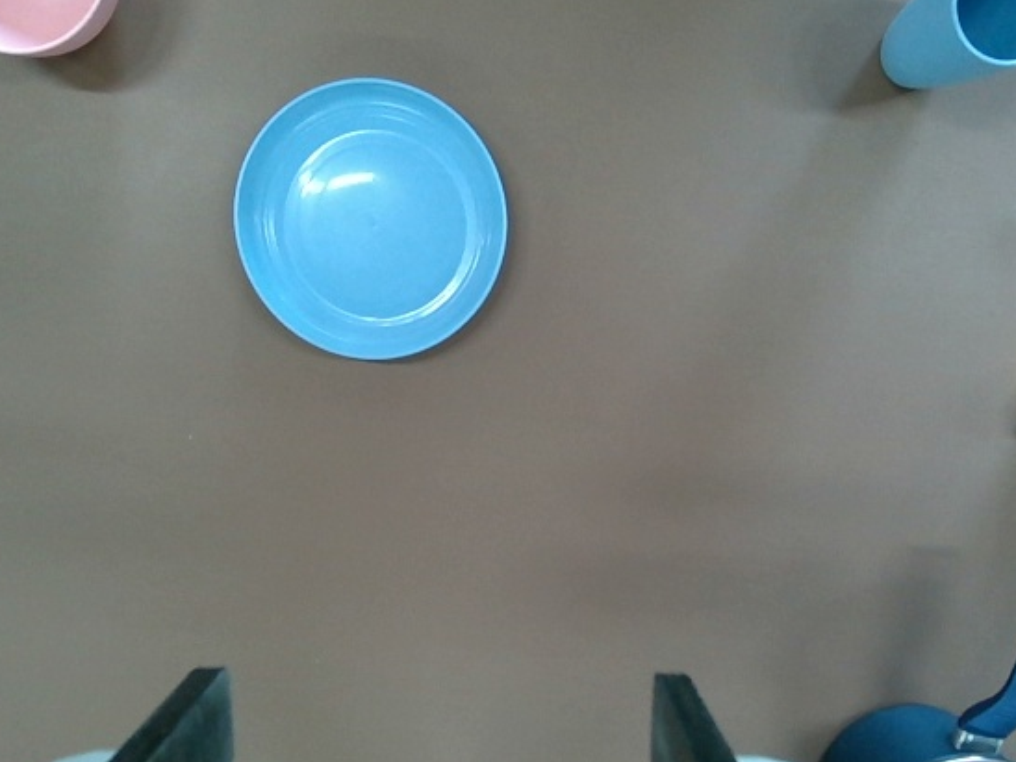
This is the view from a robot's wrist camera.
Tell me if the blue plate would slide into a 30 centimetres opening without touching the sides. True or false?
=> true
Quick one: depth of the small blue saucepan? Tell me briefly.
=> About 57.6 centimetres.
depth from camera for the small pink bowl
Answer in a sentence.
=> Its depth is about 50.4 centimetres.
